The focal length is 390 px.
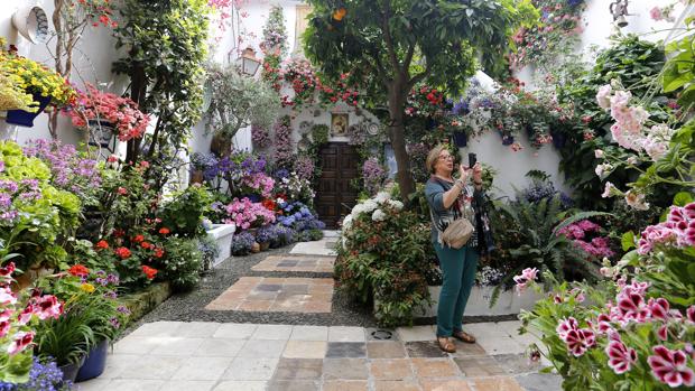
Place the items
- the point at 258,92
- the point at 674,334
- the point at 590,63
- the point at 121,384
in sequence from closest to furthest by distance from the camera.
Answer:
1. the point at 674,334
2. the point at 121,384
3. the point at 590,63
4. the point at 258,92

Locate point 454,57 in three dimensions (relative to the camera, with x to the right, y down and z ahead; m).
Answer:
(1.18, -1.52, 4.25)

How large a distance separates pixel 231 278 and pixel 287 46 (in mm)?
6528

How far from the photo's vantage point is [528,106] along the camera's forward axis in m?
5.48

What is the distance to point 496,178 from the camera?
5.67 meters

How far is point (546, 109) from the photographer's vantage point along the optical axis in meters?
5.44

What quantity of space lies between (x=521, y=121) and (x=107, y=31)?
532 centimetres

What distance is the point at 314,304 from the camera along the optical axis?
3.97 m

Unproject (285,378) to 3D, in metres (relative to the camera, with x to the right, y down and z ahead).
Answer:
(-0.39, 1.14, 2.41)

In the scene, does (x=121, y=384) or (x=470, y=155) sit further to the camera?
(x=470, y=155)

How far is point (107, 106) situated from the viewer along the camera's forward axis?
3492mm

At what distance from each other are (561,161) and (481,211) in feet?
10.7

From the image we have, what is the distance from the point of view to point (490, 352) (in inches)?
113

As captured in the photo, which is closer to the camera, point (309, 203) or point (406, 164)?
point (406, 164)

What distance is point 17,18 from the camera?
9.47ft

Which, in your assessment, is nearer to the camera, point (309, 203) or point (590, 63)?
point (590, 63)

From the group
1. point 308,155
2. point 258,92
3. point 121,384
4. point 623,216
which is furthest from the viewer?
point 308,155

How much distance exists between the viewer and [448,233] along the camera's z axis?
9.12 ft

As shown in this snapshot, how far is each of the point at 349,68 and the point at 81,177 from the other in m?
2.89

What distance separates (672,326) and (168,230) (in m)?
4.45

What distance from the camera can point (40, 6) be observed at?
3.22 meters

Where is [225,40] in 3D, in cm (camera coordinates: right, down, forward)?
(-267, -340, 849)

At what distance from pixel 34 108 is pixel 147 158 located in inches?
79.5
